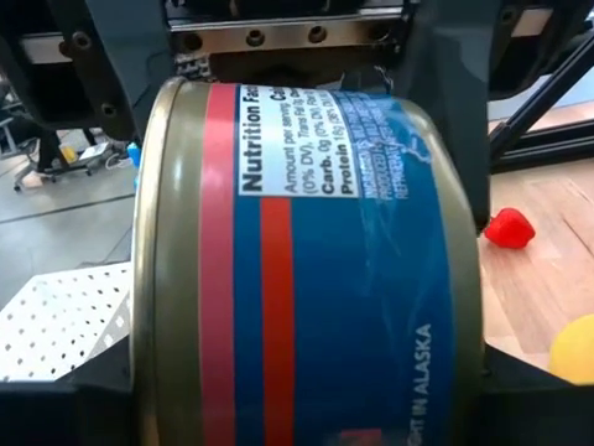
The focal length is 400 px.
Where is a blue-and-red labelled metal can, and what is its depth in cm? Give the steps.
Position in the image: (307, 299)
Opposite edges: (134, 261), (478, 269)
Size in the image = √((478 - 134)² + (269 - 261)²) = 344 px
True size ≈ 4.4 cm
Depth = focal length × true size / size in the image = 400 × 4.4 / 344 = 5.1 cm
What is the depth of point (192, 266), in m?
0.05
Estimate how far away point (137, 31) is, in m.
0.10
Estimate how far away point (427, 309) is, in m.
0.05
